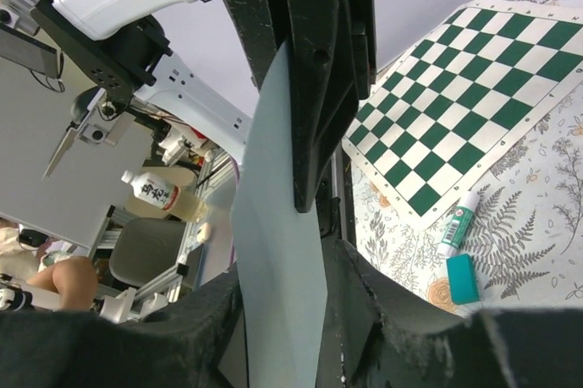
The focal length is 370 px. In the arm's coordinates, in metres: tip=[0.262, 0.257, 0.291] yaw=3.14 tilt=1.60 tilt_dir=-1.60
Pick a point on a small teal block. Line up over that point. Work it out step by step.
Small teal block: pixel (460, 269)
Going straight down, the gripper lands at: (547, 386)
Error right in the image ≈ -0.034 m
Error up in the image ≈ 0.120 m
Image right, in the arm's axes = (cos(yaw), sin(yaw)) = (cos(3.14), sin(3.14)) = (-1.000, 0.002)
Image up, in the arm's axes = (-sin(yaw), cos(yaw)) = (-0.002, -1.000)
Move = error right · image right + error up · image up = -0.034 · (-1.000, 0.002) + 0.120 · (-0.002, -1.000) = (0.034, -0.120) m
Goal = tip + move = (0.262, 0.257) + (0.034, -0.120) = (0.296, 0.137) m
Length of the move = √(0.034² + (-0.120)²) = 0.125 m
Lined up before the move (within 0.02 m)? 0.125 ≥ 0.02, so no
